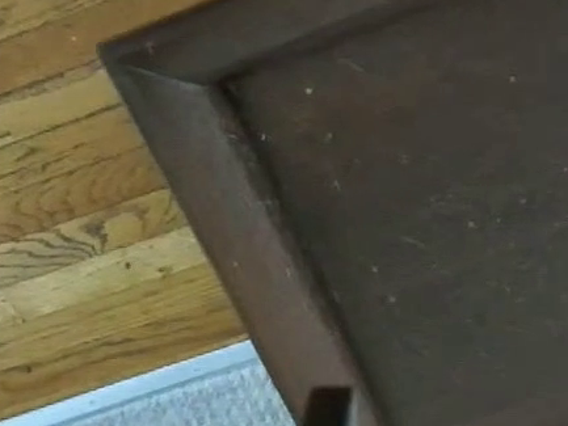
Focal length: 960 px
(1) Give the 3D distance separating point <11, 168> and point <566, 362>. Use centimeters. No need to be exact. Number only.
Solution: 92
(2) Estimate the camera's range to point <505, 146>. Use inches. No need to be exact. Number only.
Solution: 15
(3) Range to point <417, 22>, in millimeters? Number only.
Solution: 381
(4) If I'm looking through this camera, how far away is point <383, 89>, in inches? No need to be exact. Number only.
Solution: 15
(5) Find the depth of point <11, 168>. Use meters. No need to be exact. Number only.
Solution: 1.22
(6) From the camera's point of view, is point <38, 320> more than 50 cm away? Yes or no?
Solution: Yes.
